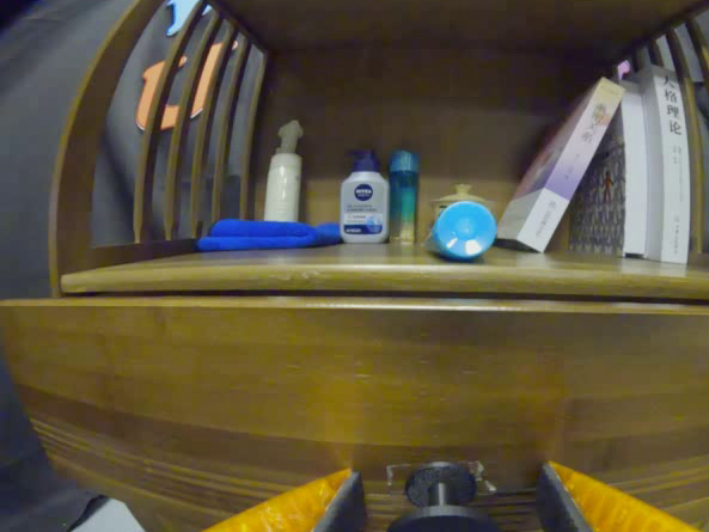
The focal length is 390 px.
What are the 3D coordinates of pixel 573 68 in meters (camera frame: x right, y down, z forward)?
(0.330, -0.410, 0.494)

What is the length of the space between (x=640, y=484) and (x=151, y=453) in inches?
9.52

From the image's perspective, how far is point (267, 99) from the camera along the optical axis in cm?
57.3

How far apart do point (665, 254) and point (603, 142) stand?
18.5 cm

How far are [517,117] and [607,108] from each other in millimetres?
205

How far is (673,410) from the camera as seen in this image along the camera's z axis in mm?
105

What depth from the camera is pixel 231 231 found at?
1.476 feet

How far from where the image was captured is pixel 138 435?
0.15 m

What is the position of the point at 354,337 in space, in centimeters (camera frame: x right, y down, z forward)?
(0.0, 2.7, 12.5)

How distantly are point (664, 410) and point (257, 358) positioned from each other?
0.534 feet

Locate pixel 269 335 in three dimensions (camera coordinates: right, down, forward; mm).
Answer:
(-30, 26, 131)

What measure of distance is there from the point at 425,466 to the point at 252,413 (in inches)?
2.78

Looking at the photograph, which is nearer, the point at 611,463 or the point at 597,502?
the point at 597,502

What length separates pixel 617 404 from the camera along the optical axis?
0.362 ft

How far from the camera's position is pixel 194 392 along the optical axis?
0.14 meters

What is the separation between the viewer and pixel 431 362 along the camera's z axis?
0.12 meters

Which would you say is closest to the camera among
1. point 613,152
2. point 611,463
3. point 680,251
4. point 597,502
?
point 597,502

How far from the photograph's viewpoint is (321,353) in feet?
0.42

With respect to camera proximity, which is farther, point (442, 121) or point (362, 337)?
point (442, 121)

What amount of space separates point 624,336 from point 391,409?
8.9cm

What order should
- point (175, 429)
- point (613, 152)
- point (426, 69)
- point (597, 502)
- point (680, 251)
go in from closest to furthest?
point (597, 502) → point (175, 429) → point (680, 251) → point (613, 152) → point (426, 69)

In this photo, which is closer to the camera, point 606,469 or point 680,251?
point 606,469

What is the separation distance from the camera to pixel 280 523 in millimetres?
91
